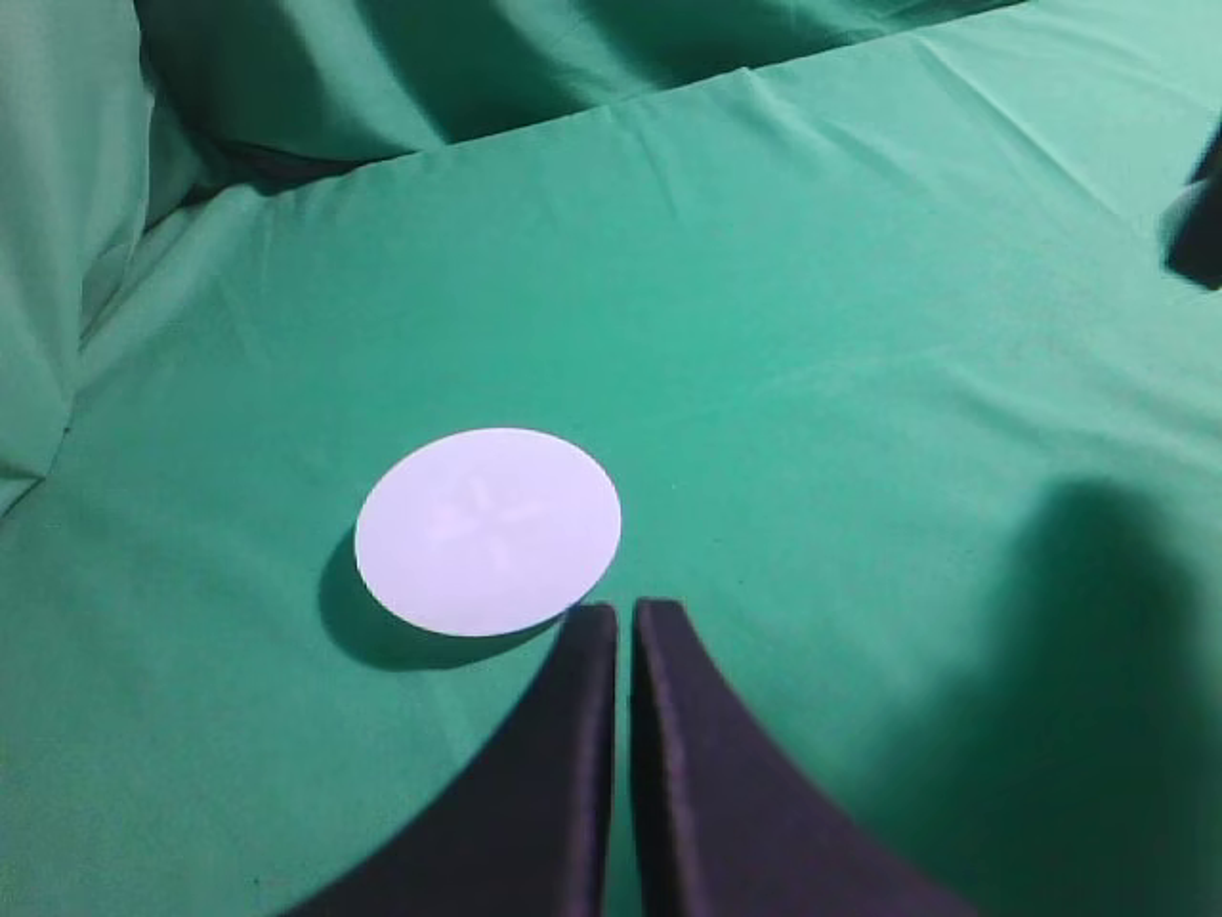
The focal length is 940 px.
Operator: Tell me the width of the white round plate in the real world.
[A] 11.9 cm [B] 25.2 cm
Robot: [A]
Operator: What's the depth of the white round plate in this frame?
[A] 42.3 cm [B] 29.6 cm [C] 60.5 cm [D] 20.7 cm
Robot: [A]
